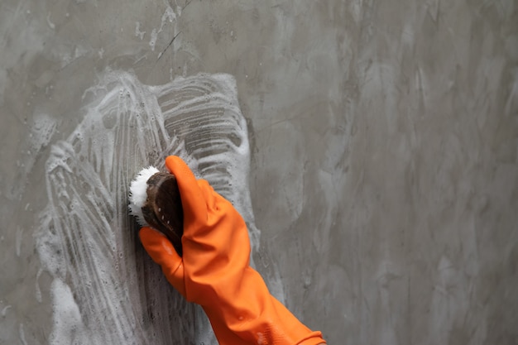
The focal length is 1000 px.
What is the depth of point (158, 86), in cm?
134.5
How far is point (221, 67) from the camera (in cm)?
142.3
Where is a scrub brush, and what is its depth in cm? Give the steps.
Location: (158, 203)
Edges: (141, 170), (181, 254)
Size in the image = √((181 - 141)² + (254 - 170)²) = 93 px
Actual size ≈ 12.0 cm
Distance from the camera = focal length × actual size / size in the image = 1000 × 12.0 / 93 = 129.0 cm
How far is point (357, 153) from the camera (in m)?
1.671
